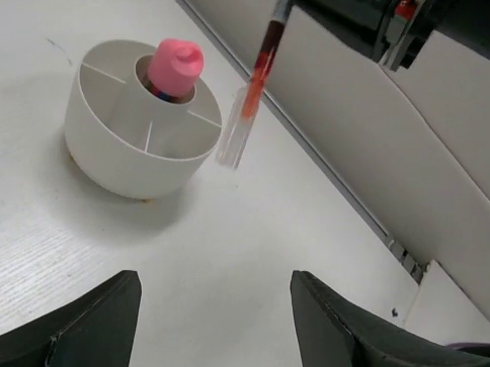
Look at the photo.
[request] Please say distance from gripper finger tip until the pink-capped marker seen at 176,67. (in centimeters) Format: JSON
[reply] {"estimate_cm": 24.5}
